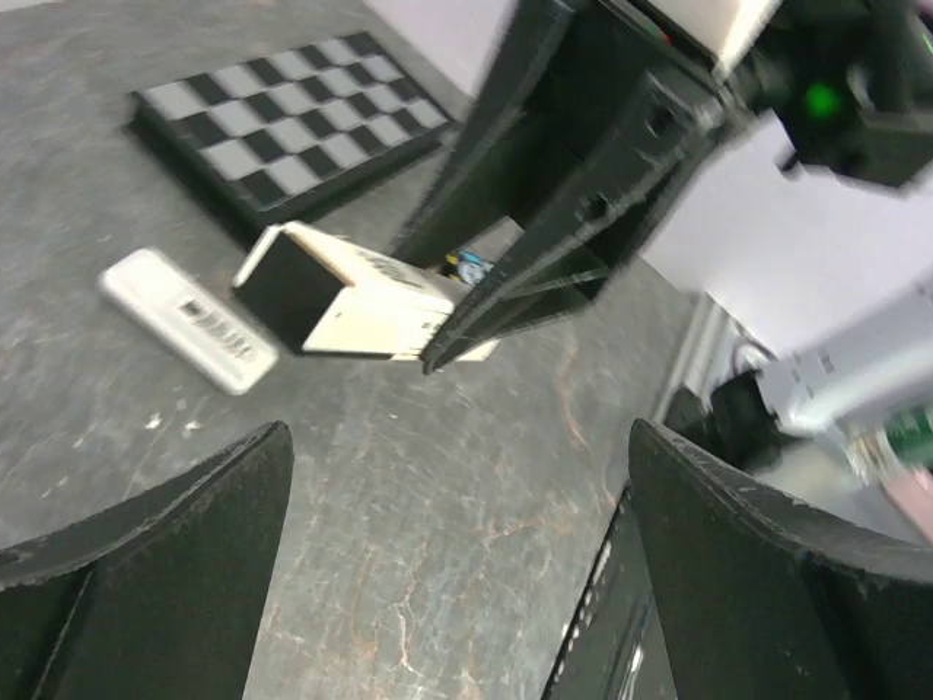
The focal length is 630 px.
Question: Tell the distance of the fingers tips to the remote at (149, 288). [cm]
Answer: 39.0

